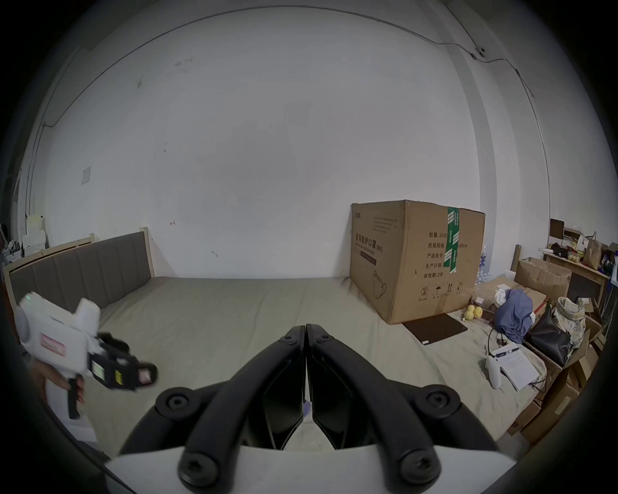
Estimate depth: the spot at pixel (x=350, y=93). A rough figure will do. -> The camera is 99 centimetres from the spot at pixel (x=350, y=93).
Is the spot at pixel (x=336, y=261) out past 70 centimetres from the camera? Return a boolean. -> true
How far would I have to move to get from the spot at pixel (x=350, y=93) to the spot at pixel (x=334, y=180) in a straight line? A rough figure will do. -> Somewhere around 70 centimetres.
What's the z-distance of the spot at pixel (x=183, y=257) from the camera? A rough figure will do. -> Maybe 111 centimetres.
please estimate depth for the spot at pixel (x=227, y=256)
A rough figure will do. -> About 115 centimetres from the camera.
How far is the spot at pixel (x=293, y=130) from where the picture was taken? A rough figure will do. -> 103 centimetres or so.
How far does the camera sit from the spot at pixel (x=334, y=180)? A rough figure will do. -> Maybe 112 centimetres.
